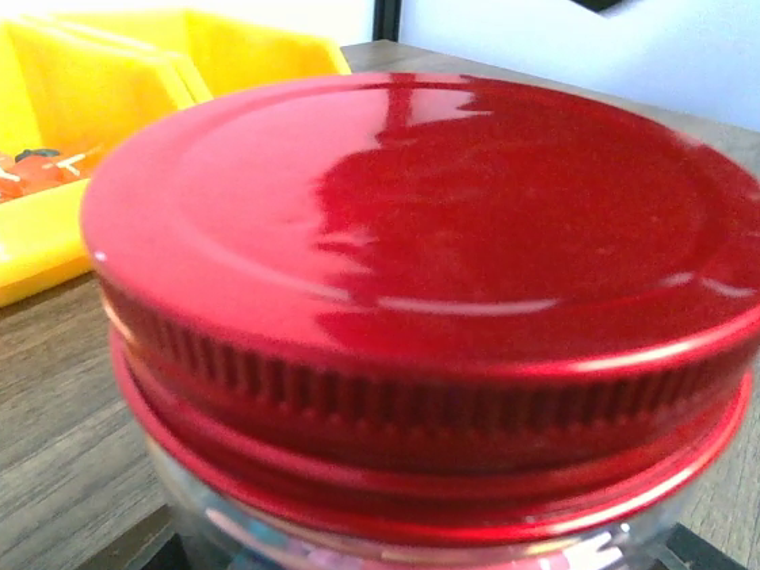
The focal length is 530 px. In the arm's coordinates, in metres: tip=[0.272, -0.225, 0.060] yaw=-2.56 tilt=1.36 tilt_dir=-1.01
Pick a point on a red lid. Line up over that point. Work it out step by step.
Red lid: pixel (426, 293)
Spot straight below the gripper: (403, 514)
Gap right in the picture ≈ -0.005 m, ignoring height (the point only appears right of the landing spot because of the viewpoint)
Gap up in the picture ≈ -0.018 m, ignoring height (the point only appears above the landing spot because of the viewpoint)
Picture right, in the arm's axes = (cos(yaw), sin(yaw)) = (cos(-2.56), sin(-2.56)) = (-0.836, -0.549)
Picture up, in the arm's axes = (-sin(yaw), cos(yaw)) = (0.549, -0.836)
Move = gap right × picture right + gap up × picture up = -0.005 × (-0.836, -0.549) + (-0.018) × (0.549, -0.836) = (-0.006, 0.018) m
Goal = tip + move = (0.272, -0.225) + (-0.006, 0.018) = (0.266, -0.207) m
Distance to move = √((-0.006)² + 0.018²) = 0.019 m
Lined up already (within 0.02 m)? 0.019 < 0.02, so yes
